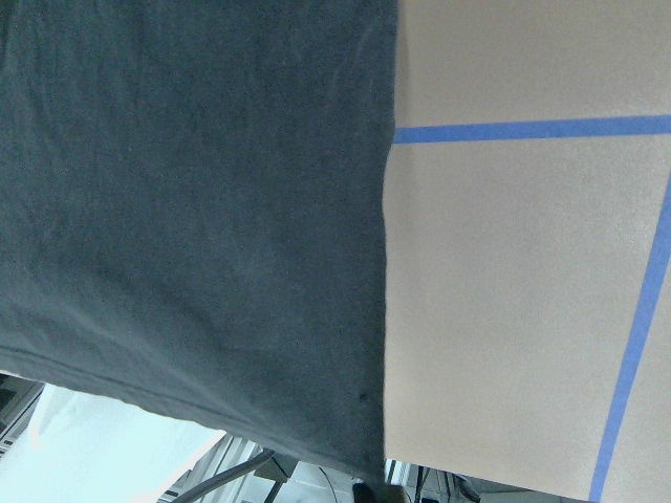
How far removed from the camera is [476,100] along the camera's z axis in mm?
251

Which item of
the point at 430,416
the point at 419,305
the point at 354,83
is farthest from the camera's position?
the point at 430,416

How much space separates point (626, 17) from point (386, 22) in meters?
0.10

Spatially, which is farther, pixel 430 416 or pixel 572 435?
pixel 430 416

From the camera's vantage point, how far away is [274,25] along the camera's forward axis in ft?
0.81

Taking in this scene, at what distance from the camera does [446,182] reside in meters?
0.29

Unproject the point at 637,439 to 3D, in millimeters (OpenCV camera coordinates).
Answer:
(237, 150, 380)

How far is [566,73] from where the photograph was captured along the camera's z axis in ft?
0.75

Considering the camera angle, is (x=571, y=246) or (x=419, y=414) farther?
(x=419, y=414)

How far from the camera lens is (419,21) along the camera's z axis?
0.23 metres

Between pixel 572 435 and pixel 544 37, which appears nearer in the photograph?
pixel 544 37

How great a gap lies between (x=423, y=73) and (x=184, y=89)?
131 mm

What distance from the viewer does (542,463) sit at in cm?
44.5

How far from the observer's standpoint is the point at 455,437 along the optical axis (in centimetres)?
46.4

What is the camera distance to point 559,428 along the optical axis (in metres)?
0.40

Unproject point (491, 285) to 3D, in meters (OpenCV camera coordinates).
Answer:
(0.105, 0.024, 0.328)

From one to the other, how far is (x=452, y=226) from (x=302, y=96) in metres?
0.12

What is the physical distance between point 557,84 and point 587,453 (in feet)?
1.08

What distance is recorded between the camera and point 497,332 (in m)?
0.35

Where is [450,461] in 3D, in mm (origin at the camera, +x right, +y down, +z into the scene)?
(116, 217, 496)

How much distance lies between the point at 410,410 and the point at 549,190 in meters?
0.27

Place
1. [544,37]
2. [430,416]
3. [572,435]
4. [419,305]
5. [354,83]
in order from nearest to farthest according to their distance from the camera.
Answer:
[544,37] < [354,83] < [419,305] < [572,435] < [430,416]

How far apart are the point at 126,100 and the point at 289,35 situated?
4.16 inches
